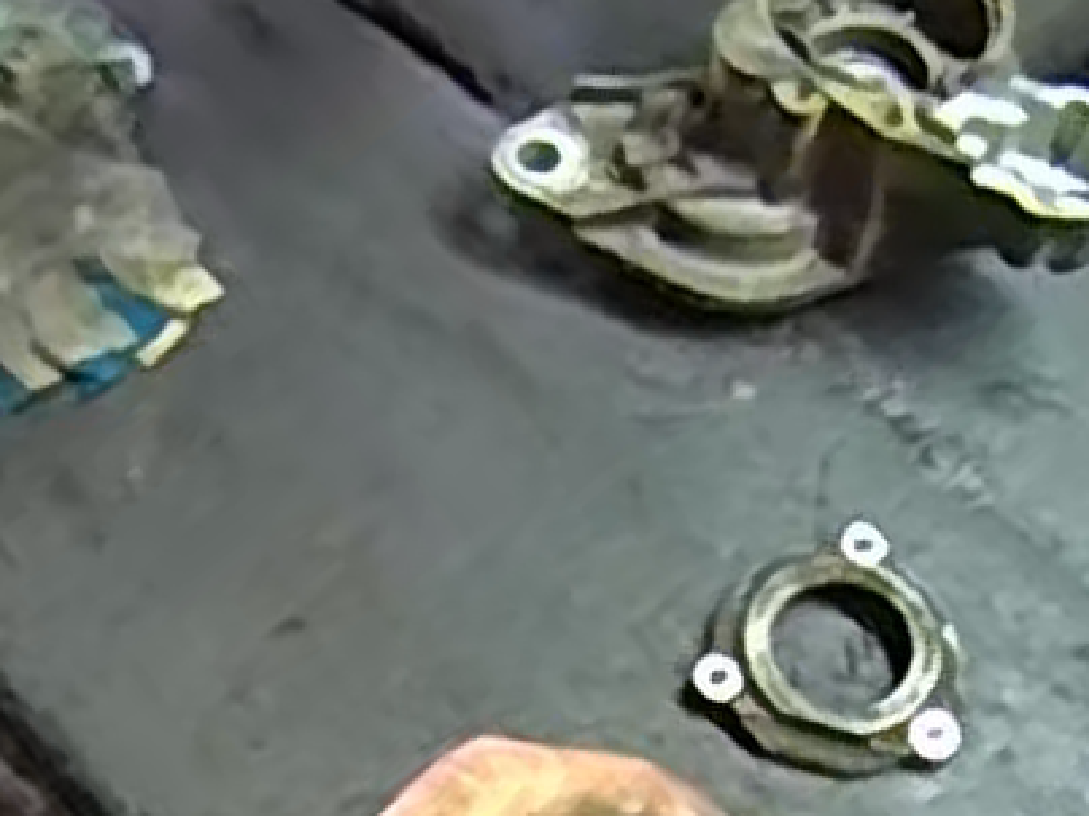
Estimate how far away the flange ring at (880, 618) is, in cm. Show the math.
Opposite edges: (684, 675), (960, 674)
Real size ≈ 8.4 cm
Size in pixels = sqrt((960 - 684)^2 + (675 - 674)^2) = 276 px
Focal length ≈ 2150 px
Depth = focal length * real size / size in pixels = 2150 * 8.4 / 276 = 65.4 cm
